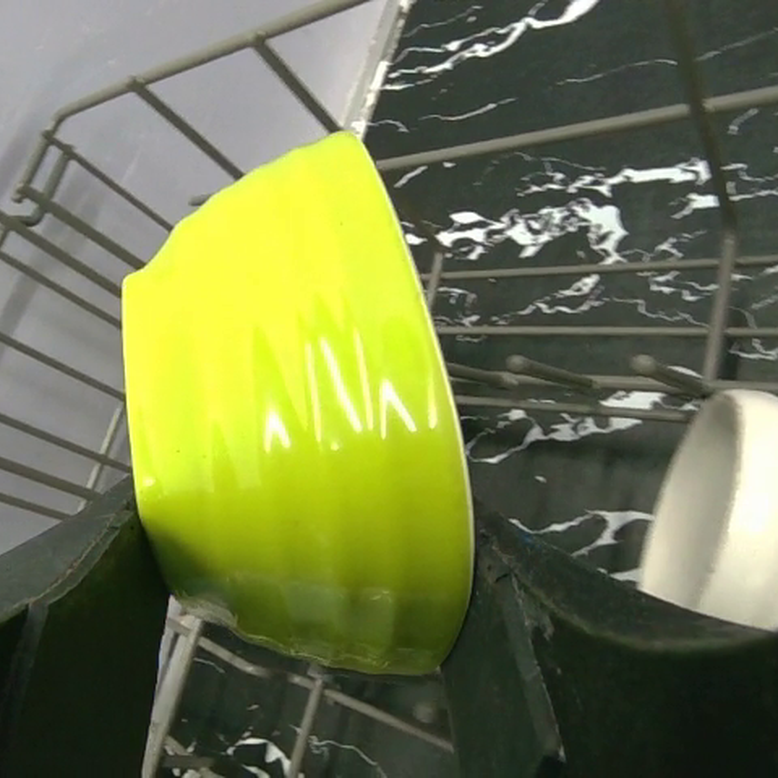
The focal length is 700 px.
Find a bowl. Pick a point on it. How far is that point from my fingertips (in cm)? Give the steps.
Where the fingertips would meet: pixel (300, 479), depth ≈ 14.9 cm
Bowl: pixel (302, 389), depth ≈ 9.5 cm
Forward = object depth - fingertip depth = 9.5 - 14.9 = -5.4 cm
Right of the fingertips ≈ 0.1 cm
Down from the fingertips ≈ -1.8 cm
Distance = √(forward² + right² + down²) = √((-5.4)² + 0.1² + (-1.8)²) = 5.7 cm
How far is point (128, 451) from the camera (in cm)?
32.3
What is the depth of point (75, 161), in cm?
29.5
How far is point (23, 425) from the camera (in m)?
0.286
